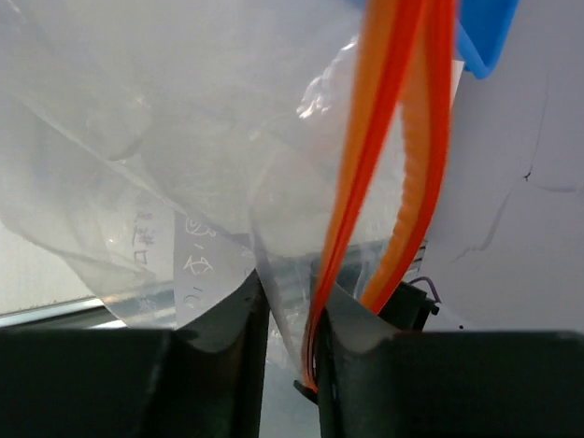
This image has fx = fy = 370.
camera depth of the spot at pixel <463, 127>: 769 millimetres
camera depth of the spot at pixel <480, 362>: 32 millimetres
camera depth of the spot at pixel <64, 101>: 239 millimetres
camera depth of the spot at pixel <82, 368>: 32 millimetres
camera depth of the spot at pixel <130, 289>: 312 millimetres
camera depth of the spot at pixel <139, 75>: 265 millimetres
